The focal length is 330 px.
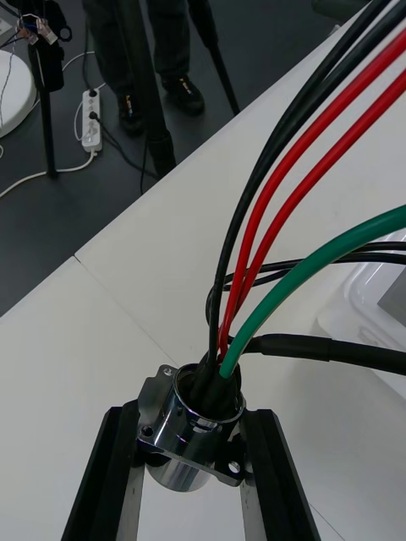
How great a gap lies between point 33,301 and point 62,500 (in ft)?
0.675

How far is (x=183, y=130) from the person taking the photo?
1284 millimetres

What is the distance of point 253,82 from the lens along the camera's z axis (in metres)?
1.352

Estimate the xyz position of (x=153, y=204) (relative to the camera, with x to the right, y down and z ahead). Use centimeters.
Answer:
(-5.9, -8.3, 42.3)

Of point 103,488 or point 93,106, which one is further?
point 93,106

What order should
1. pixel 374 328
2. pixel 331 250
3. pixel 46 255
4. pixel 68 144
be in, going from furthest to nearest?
pixel 68 144
pixel 46 255
pixel 374 328
pixel 331 250

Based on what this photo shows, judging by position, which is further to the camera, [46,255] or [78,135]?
[78,135]

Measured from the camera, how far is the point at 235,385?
9.7 centimetres

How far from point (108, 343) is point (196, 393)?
11.29 inches

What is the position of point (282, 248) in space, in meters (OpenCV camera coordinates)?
(0.096, -0.025, 0.391)

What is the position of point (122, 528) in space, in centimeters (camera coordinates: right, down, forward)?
(-1.6, 5.2, 6.6)

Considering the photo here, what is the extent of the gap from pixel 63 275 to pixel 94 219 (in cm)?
86.0

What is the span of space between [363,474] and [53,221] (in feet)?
3.915

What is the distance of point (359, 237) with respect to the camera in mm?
62

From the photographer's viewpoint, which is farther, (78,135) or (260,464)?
(78,135)

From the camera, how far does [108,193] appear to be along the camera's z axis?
1.235 m

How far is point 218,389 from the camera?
0.094m

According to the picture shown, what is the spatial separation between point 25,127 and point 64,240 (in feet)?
1.910

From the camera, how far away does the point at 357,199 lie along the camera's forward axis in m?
0.410

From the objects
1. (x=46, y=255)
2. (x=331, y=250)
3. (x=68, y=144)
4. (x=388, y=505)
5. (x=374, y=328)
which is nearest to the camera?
(x=331, y=250)

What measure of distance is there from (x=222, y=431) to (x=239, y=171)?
1.258ft

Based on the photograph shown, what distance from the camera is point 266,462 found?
7.9cm

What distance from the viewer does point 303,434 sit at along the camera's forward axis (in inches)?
12.53
